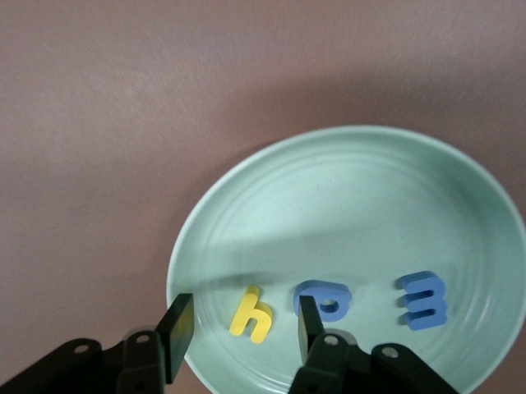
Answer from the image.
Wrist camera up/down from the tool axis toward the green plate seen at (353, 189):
up
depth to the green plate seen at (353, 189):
180 millimetres
